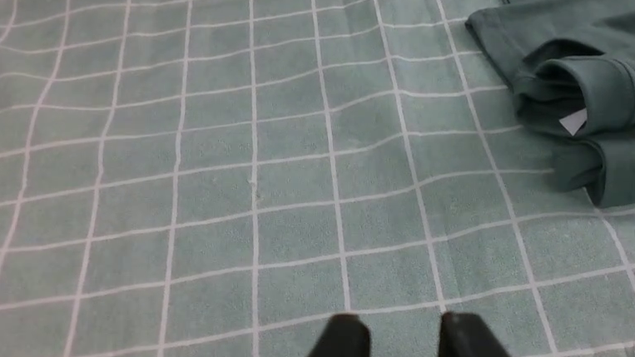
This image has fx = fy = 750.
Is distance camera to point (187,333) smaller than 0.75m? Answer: Yes.
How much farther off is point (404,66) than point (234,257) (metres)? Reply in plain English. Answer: 0.091m.
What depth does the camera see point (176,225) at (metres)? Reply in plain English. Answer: Around 0.435m.
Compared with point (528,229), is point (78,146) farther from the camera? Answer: Yes.
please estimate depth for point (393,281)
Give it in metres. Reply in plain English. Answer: About 0.384m.
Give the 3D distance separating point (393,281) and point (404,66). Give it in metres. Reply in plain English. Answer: roughly 0.175m
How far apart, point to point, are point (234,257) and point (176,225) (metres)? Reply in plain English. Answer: It's about 0.044m.
